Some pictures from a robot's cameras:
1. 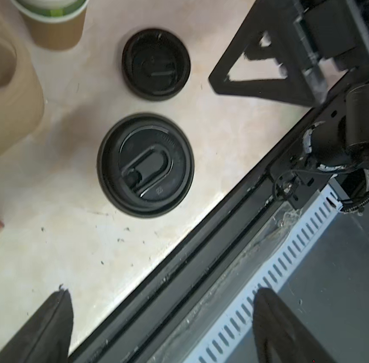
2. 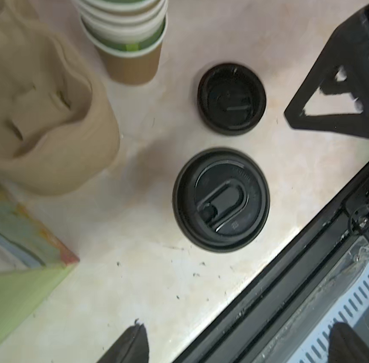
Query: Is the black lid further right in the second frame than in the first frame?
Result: Yes
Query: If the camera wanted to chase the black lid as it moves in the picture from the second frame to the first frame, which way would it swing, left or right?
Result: Left
